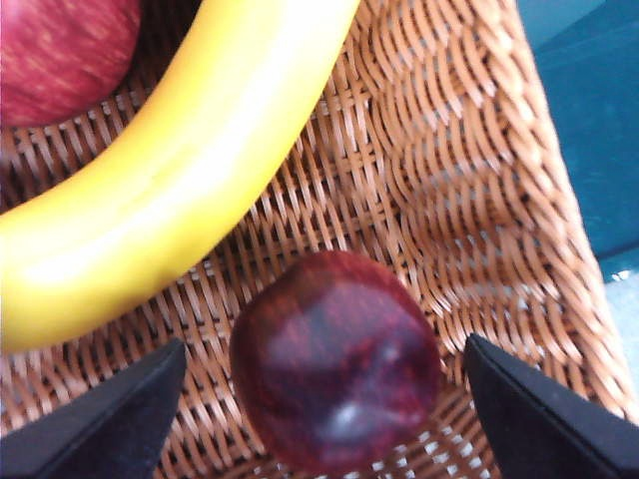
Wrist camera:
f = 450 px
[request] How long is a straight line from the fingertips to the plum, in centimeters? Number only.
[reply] 1.3
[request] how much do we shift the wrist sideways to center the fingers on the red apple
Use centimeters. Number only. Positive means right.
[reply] -6.8
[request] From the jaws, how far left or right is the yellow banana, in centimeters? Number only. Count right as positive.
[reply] -4.4
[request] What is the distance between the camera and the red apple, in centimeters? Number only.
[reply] 11.4
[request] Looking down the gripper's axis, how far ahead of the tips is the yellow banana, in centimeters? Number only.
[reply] 1.7
